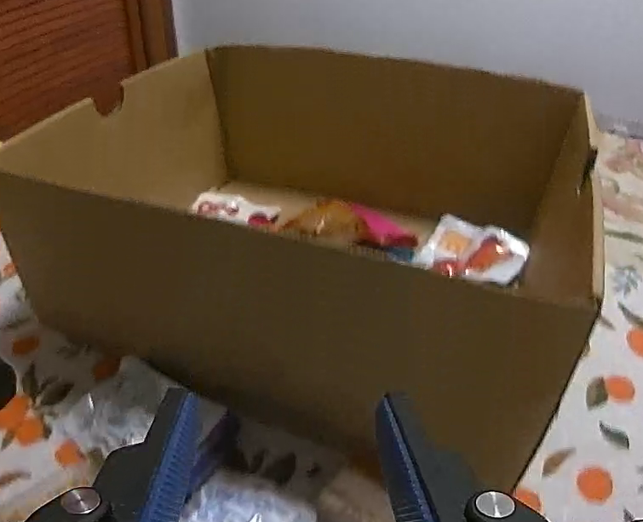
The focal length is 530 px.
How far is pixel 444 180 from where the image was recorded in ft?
1.25

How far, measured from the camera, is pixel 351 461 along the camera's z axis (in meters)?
0.23

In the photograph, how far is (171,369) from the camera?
0.26m

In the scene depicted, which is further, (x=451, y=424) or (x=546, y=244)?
(x=546, y=244)

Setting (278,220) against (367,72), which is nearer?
(367,72)

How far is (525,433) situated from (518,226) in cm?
22.7

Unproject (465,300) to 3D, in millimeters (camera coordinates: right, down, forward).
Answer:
(43, 12, 153)

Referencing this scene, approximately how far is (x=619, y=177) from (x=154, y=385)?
115.1 centimetres

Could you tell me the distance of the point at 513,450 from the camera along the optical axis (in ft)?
0.60

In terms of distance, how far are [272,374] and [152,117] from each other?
0.773 ft

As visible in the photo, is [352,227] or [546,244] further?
[352,227]

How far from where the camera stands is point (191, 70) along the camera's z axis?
393mm

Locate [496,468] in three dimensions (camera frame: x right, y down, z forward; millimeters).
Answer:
(73, 84, 195)

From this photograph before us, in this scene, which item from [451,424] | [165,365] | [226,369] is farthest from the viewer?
[165,365]

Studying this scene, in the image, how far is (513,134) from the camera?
339 mm

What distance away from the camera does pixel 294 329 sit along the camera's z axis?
19.5 centimetres

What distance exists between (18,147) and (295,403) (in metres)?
0.21

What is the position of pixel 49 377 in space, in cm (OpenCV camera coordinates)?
(-15.9, 6.9, 27.4)

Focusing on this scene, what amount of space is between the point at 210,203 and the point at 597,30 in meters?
1.86

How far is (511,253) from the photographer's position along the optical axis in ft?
1.07

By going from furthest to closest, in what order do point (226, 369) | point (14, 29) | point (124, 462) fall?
1. point (14, 29)
2. point (226, 369)
3. point (124, 462)

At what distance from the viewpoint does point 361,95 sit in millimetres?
374

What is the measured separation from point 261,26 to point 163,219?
2.13 metres
